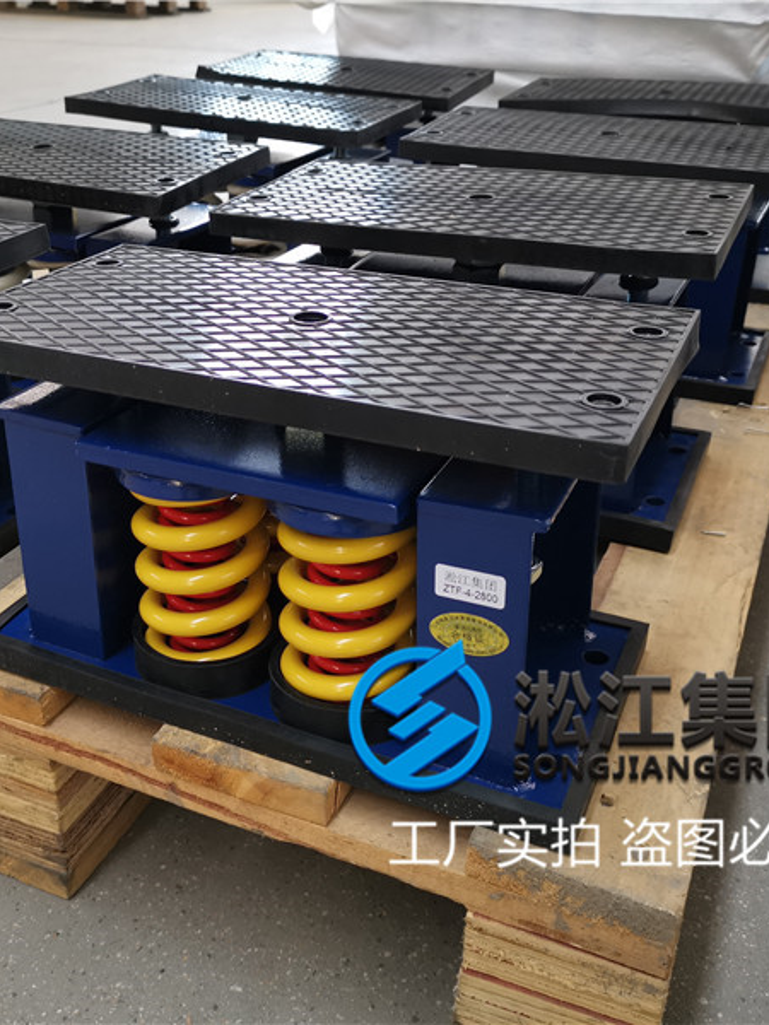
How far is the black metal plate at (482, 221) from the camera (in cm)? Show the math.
Edges: (228, 200), (735, 238)
Physical size ≈ 42.4 cm
Apparent size = sqrt((735 - 228)^2 + (238 - 200)^2) = 508 px
Focal length ≈ 1070 px
Distance = focal length * physical size / apparent size = 1070 * 42.4 / 508 = 89.3 cm
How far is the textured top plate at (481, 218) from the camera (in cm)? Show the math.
Edges: (217, 208), (734, 242)
Physical size ≈ 43.1 cm
Apparent size = sqrt((734 - 217)^2 + (242 - 208)^2) = 518 px
Distance = focal length * physical size / apparent size = 1070 * 43.1 / 518 = 89.0 cm
